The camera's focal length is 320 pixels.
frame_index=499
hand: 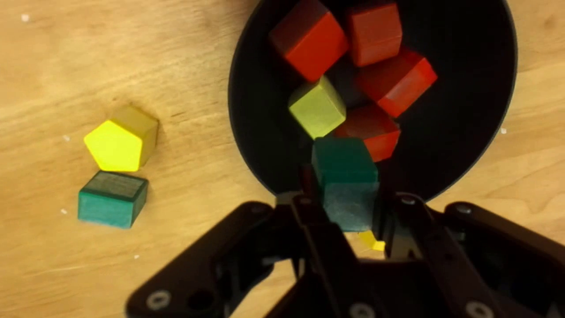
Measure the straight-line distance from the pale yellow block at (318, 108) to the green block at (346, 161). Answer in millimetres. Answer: 85
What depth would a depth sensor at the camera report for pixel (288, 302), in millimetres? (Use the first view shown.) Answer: 81
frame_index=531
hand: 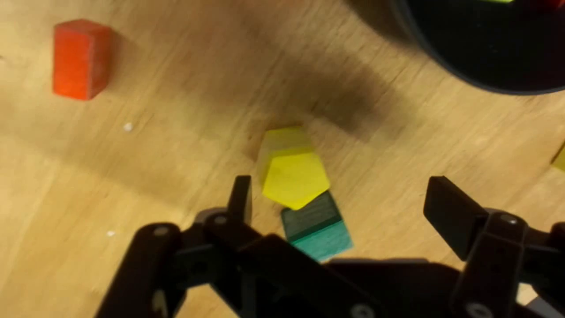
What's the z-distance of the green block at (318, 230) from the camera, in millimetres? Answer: 210
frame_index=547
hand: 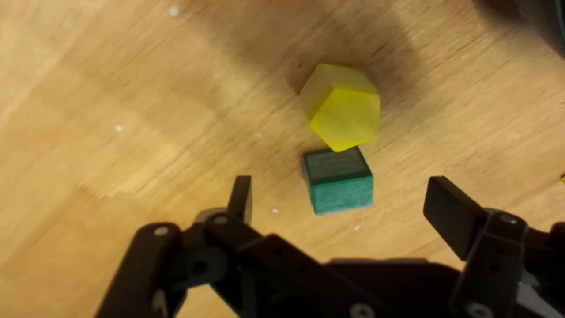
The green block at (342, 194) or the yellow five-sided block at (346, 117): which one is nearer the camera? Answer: yellow five-sided block
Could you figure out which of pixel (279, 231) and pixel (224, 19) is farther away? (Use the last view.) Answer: pixel (279, 231)
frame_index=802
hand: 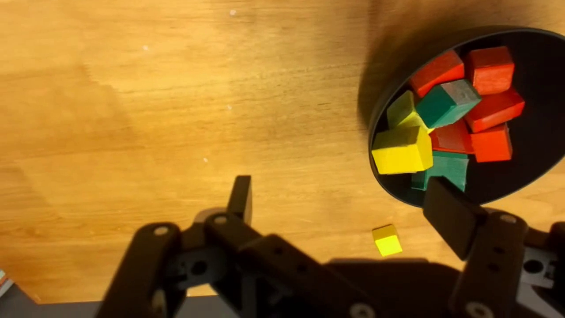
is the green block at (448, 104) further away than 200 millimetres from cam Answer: Yes
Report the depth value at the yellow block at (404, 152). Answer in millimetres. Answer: 273
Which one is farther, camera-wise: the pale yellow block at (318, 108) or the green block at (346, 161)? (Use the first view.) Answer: pale yellow block
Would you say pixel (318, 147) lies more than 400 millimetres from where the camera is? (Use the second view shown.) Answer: No
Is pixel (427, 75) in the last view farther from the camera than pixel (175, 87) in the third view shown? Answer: Yes
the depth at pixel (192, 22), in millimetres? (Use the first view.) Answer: 228
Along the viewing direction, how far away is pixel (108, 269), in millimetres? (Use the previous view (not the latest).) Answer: 288
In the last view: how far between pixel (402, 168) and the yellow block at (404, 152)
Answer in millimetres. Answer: 16
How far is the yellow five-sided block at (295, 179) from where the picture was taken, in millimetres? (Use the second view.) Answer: 183
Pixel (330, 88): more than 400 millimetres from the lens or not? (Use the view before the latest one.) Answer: No
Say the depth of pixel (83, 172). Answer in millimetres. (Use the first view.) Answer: 275
